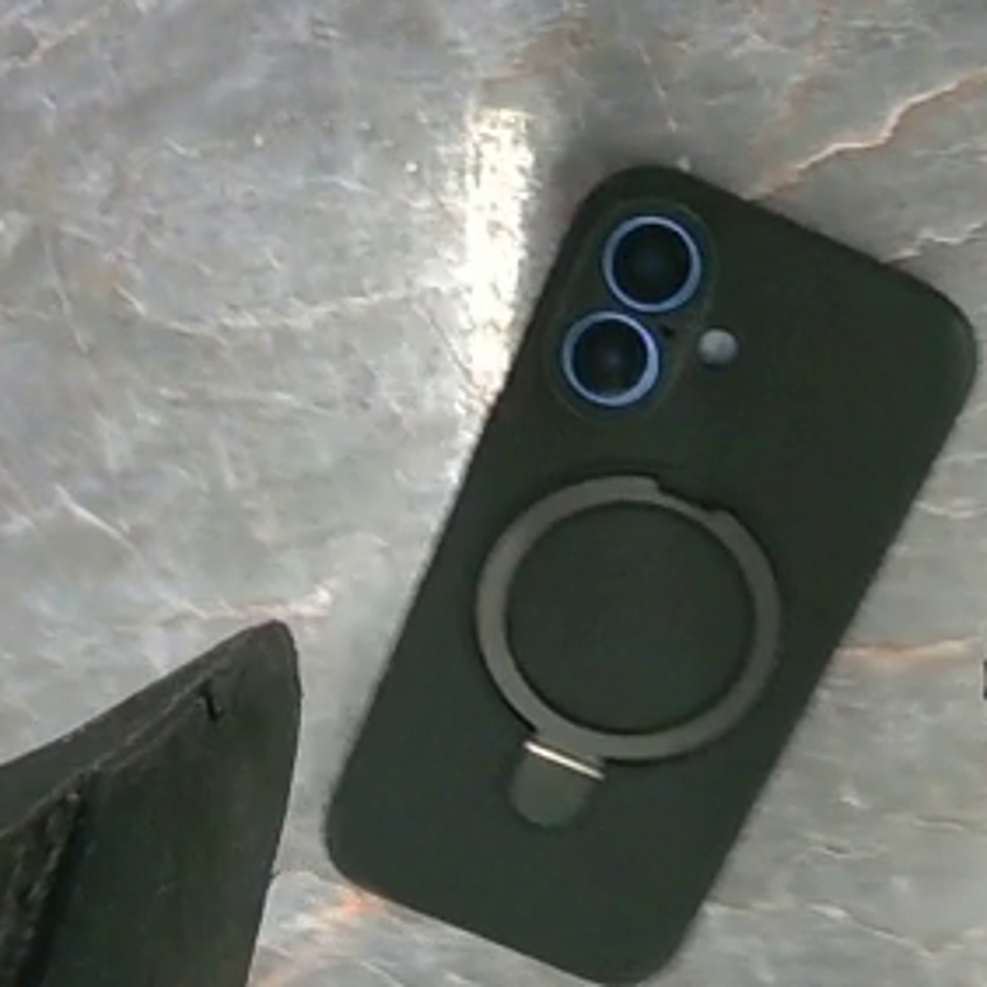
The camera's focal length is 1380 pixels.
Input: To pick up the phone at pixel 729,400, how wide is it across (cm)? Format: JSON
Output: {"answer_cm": 7.4}
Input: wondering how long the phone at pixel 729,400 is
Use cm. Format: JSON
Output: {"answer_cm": 15.0}
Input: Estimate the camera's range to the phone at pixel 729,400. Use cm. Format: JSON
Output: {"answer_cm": 23.9}
